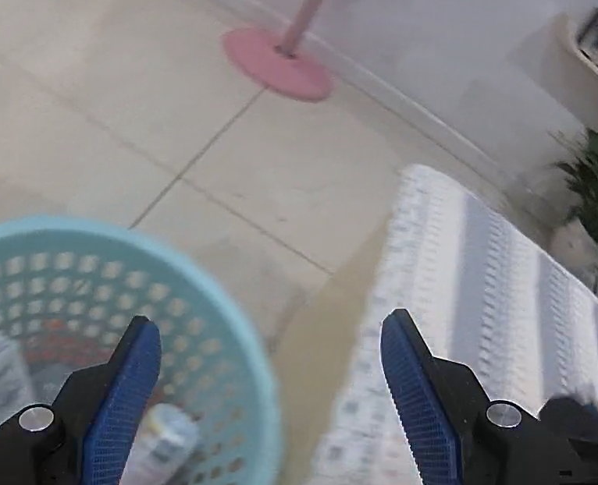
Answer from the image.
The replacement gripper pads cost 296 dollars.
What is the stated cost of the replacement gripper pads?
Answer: 296 dollars
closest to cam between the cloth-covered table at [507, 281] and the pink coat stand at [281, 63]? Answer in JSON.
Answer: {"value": "cloth-covered table"}
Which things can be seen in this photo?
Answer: The photo shows a perforated basket with items inside, a patterned cloth, a stand with a round base, a plant, a tiled floor, a wall and two gripper fingers.
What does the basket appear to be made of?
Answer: It appears to be plastic.
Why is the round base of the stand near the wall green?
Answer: The round base of the stand is not green; it is pink.
